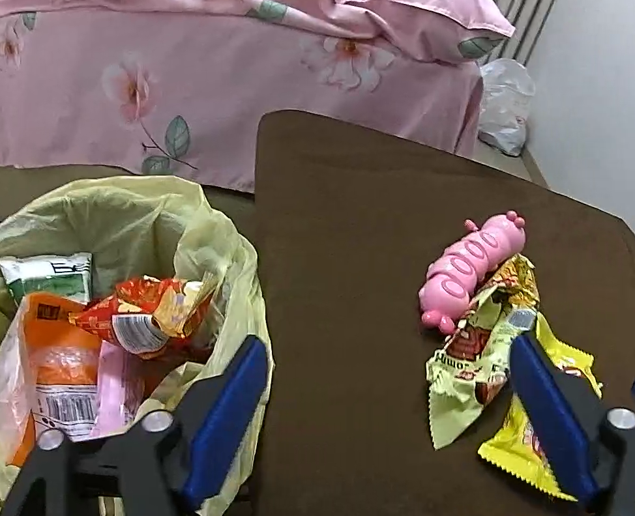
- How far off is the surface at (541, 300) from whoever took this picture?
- 28.4 cm
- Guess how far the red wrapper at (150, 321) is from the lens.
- 18.9 cm
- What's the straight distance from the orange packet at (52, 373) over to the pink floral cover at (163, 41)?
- 43.4 cm
